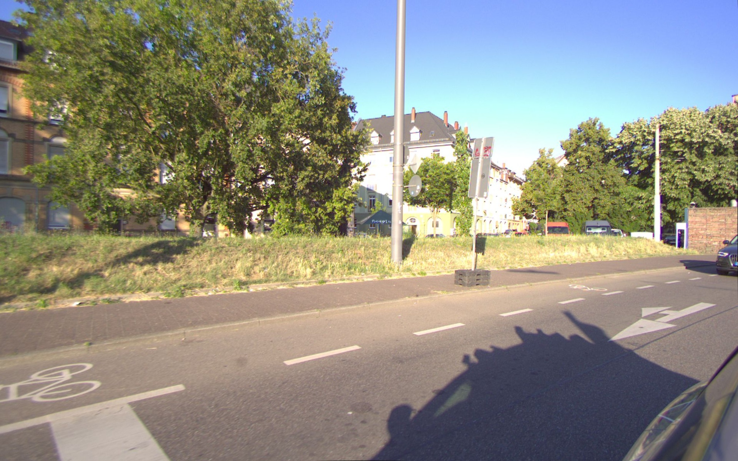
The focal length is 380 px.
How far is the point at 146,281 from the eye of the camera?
7.18 meters

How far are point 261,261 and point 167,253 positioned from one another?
2.04m

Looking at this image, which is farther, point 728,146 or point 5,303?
point 728,146

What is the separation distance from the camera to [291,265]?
9.45 metres

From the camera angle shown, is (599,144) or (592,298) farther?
(599,144)

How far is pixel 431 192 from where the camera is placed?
32.4 m

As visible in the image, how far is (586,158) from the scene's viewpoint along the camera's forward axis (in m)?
46.1

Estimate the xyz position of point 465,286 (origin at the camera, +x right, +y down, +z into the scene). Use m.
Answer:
(2.27, 1.30, 8.56)

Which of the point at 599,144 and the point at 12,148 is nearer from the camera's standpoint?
the point at 12,148

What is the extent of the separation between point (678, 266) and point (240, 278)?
16.3 meters

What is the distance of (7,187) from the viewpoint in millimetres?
24125

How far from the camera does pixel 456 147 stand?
2022 cm

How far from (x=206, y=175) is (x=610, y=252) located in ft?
64.5

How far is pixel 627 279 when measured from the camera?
36.3 ft

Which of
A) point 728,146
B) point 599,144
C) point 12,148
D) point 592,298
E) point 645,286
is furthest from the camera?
point 599,144

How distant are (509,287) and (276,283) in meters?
5.40

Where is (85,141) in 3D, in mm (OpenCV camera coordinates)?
(-9996, -2929, 13677)

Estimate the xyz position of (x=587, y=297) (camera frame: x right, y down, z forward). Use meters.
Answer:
(4.72, 1.45, 8.06)

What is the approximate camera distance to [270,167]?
18.5m

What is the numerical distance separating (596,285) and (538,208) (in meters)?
46.7

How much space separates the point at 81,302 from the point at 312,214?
13.0 meters

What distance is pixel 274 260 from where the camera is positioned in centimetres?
949

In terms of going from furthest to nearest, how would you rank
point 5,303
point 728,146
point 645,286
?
1. point 728,146
2. point 645,286
3. point 5,303
